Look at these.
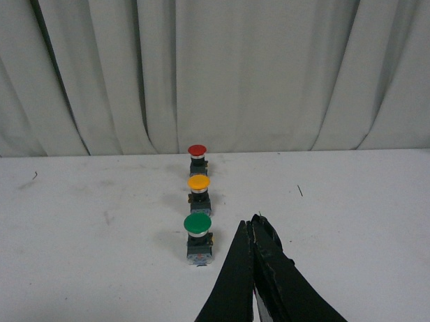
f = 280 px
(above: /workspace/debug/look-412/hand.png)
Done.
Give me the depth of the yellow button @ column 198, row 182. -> 0.488 m
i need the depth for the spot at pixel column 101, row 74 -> 0.585 m
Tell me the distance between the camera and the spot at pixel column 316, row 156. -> 0.688 m
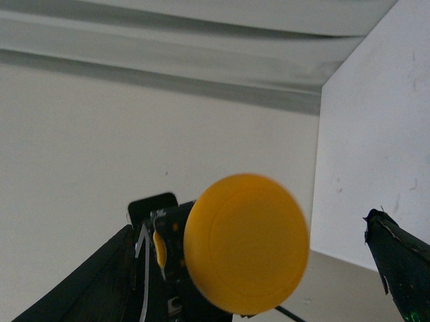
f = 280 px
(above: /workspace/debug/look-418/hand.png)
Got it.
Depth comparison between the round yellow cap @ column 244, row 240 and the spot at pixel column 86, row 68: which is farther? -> the spot at pixel column 86, row 68
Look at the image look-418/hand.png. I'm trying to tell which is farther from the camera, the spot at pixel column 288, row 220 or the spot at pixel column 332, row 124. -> the spot at pixel column 332, row 124
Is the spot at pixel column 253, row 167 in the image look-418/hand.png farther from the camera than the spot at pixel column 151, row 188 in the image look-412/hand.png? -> yes
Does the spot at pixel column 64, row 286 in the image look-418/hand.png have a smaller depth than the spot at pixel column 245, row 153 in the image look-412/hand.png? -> yes
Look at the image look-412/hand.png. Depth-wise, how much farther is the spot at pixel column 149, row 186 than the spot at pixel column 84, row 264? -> 0.170 m
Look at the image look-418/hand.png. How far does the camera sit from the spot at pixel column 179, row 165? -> 0.803 m
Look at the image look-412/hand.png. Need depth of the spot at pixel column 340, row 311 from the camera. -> 0.356 m
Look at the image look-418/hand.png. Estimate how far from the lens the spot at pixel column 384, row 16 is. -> 0.549 m
